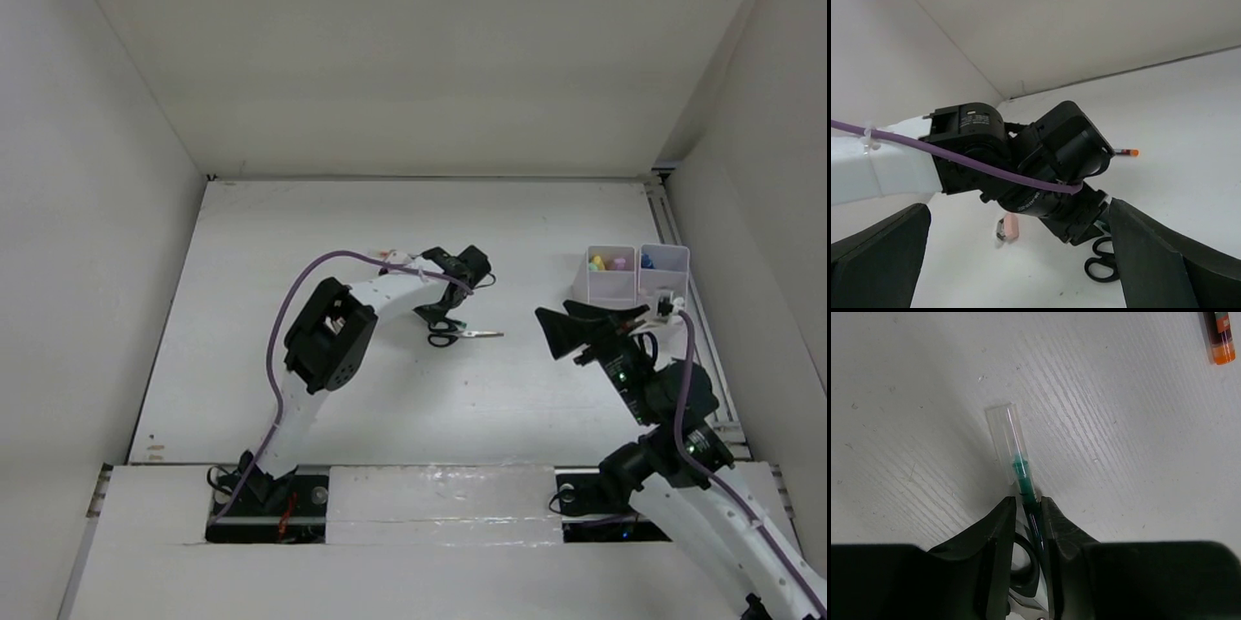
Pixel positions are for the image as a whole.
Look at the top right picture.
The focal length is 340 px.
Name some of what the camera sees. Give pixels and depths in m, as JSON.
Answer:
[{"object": "scissors", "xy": [1101, 259], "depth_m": 0.457}, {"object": "small pink eraser", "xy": [1009, 227], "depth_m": 0.592}]

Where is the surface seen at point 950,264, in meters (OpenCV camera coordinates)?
(-0.166, 0.213, 0.655)

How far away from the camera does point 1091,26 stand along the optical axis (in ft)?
2.442

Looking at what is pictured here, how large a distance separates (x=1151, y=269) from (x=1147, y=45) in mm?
698

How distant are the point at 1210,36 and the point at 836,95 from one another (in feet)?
2.661

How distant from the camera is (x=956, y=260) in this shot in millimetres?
651

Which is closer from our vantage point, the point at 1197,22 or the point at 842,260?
the point at 842,260

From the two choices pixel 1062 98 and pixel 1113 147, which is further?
pixel 1062 98

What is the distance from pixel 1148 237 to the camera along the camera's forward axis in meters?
0.099

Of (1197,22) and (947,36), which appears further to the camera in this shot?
(947,36)

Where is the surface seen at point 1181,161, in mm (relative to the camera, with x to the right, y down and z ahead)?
(211, 11, 499)

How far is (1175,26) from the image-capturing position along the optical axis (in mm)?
654

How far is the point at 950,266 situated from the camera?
2.136 ft

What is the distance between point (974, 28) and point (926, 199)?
1.559 ft

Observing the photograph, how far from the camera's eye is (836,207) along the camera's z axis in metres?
0.783

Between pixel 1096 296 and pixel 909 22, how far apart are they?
84.7 centimetres

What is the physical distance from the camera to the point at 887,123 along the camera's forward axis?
875 millimetres

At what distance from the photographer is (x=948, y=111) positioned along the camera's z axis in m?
0.326
